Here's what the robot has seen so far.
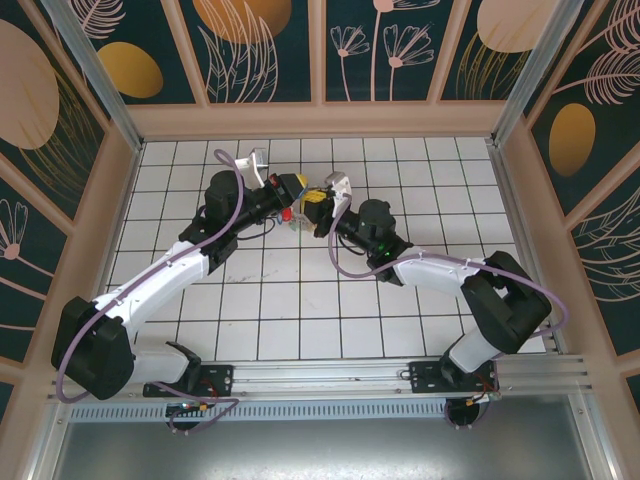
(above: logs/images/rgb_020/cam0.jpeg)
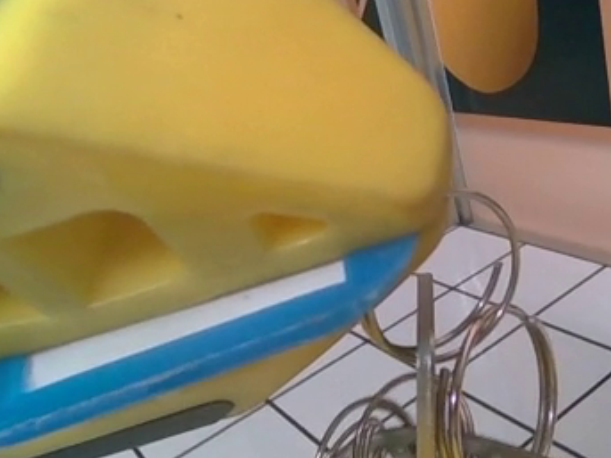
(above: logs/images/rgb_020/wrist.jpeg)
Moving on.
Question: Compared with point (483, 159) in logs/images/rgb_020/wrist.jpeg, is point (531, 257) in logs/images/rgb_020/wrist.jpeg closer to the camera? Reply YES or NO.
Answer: YES

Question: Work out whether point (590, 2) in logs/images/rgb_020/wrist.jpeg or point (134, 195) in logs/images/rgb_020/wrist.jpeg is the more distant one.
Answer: point (590, 2) in logs/images/rgb_020/wrist.jpeg

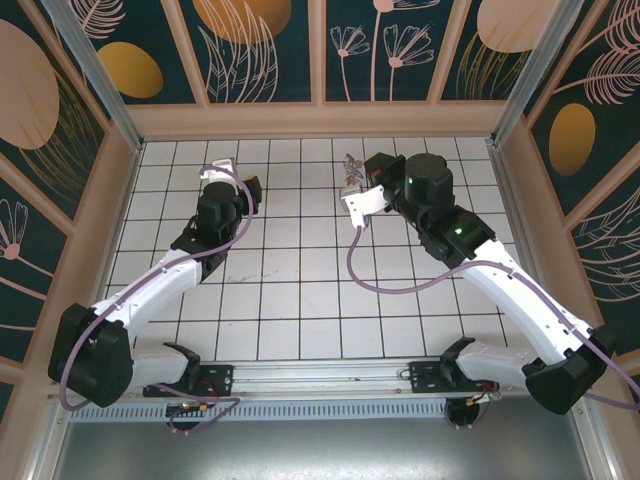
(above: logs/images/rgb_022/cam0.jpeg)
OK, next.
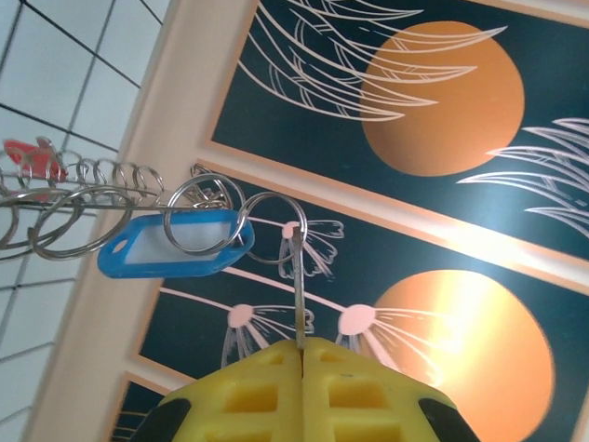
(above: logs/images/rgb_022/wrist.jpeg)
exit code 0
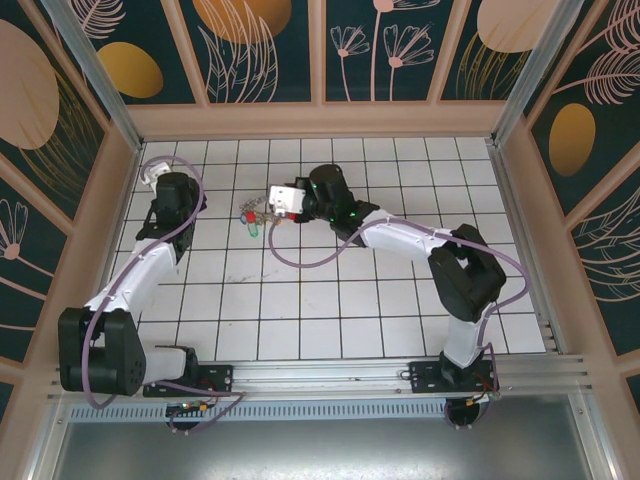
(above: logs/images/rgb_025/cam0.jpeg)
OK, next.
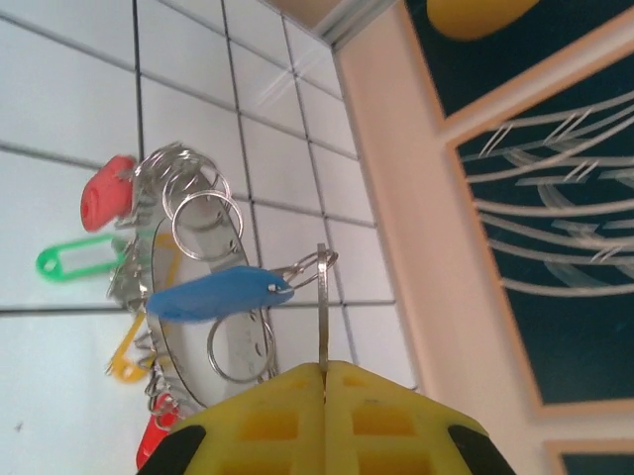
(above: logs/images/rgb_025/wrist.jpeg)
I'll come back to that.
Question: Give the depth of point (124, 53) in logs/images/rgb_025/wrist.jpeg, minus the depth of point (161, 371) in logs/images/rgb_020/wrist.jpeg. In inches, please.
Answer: 10 inches

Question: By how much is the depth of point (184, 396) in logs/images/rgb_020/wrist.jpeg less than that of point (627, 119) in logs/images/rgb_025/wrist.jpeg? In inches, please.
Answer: 12 inches

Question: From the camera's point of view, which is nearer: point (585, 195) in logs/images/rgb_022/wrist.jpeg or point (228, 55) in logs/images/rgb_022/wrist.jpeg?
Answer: point (585, 195) in logs/images/rgb_022/wrist.jpeg

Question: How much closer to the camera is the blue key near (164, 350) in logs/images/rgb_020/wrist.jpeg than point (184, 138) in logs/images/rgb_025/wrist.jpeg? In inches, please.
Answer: 11 inches

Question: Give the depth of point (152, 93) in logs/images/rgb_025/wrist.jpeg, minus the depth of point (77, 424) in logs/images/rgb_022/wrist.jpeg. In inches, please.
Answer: -10 inches

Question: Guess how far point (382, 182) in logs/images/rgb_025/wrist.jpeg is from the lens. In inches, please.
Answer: ~22 inches

